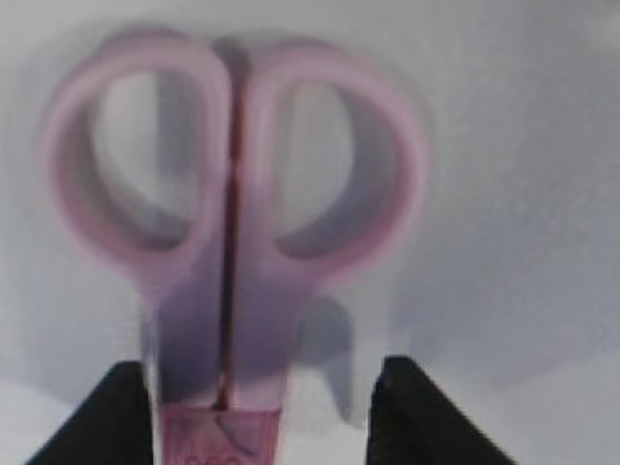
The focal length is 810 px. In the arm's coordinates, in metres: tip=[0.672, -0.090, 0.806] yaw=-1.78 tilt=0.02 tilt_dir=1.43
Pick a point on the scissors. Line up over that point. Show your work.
Scissors: pixel (228, 230)
Spot straight below the gripper: (256, 377)
Gap right in the image ~ -0.005 m
Gap up in the image ~ 0.022 m
Image right, in the arm's axes = (cos(yaw), sin(yaw)) = (cos(-1.78), sin(-1.78)) = (-0.208, -0.978)
Image up, in the arm's axes = (-sin(yaw), cos(yaw)) = (0.978, -0.208)
Move = gap right * image right + gap up * image up = -0.005 * (-0.208, -0.978) + 0.022 * (0.978, -0.208) = (0.023, 0.000) m
Target = tip + move = (0.672, -0.090) + (0.023, 0.000) = (0.695, -0.090) m
Distance to move = sqrt(0.023**2 + 0.000**2) = 0.023 m
Already lined up (within 0.02 m)? 0.023 >= 0.02, so no
